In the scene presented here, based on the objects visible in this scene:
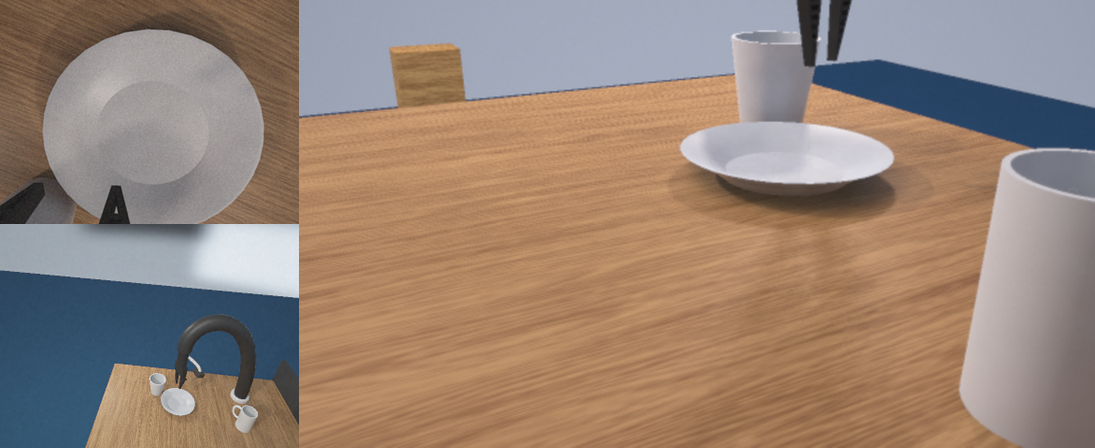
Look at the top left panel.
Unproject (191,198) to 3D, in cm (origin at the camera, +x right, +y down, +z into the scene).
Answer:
(3.7, 7.6, 19.2)

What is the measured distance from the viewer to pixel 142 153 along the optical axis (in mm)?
189

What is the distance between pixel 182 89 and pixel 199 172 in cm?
7.6

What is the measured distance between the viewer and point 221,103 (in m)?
0.167

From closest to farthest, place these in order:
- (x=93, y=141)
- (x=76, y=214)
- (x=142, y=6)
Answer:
(x=142, y=6) → (x=93, y=141) → (x=76, y=214)

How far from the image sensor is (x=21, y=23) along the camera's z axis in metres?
0.164

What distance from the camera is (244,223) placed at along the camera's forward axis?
21.4 centimetres

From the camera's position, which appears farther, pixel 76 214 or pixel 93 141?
pixel 76 214

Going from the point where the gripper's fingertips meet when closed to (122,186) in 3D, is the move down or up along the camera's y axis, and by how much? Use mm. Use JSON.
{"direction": "down", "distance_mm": 28}

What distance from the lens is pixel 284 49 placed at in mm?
164

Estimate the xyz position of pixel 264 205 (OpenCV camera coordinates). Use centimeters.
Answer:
(10.9, 8.8, 20.7)

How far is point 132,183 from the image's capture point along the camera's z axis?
19.8cm

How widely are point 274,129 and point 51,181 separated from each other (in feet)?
0.661

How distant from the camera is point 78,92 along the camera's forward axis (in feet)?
0.536

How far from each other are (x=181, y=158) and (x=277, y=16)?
0.131 meters

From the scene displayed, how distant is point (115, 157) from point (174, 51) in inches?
4.06

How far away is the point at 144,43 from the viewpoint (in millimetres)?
148

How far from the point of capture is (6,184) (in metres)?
0.207

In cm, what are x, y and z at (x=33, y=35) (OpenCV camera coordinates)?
(-8.8, -5.8, 16.6)

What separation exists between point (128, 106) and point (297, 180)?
16.6cm

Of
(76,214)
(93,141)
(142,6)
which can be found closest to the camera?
(142,6)

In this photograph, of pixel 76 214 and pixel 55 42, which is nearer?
pixel 55 42

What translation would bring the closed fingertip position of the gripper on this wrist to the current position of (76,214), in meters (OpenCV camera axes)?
(-0.038, 0.064, 0.110)

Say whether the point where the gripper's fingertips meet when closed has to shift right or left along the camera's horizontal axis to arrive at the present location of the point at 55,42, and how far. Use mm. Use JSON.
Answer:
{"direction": "left", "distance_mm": 37}

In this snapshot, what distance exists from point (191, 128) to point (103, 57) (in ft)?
0.294

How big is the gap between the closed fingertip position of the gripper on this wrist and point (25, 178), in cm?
13.1
